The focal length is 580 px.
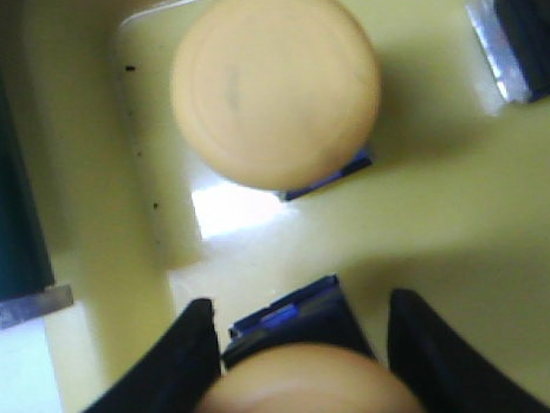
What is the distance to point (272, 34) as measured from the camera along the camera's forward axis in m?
0.103

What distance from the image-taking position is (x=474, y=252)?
169mm

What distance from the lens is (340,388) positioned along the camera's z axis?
8.2cm

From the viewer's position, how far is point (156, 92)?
0.183 metres

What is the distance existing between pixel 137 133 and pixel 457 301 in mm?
109

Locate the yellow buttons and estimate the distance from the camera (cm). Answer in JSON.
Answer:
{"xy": [275, 84], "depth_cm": 10.3}

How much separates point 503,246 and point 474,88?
47 mm

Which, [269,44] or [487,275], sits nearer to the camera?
[269,44]

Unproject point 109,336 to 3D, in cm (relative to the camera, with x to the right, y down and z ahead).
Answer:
(-4.4, 3.4, 15.8)

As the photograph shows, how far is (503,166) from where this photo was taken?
168 millimetres

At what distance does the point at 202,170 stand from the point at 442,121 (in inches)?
2.92

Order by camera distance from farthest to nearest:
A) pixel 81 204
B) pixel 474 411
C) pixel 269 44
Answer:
pixel 81 204 → pixel 269 44 → pixel 474 411

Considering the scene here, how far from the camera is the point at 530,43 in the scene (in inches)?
5.39

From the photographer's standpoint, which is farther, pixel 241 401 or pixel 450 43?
pixel 450 43

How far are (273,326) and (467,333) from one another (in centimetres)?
7.5

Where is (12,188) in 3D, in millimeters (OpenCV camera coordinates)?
(-55, -4, 125)

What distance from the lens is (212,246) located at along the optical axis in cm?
18.1

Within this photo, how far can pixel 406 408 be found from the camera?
0.083 metres
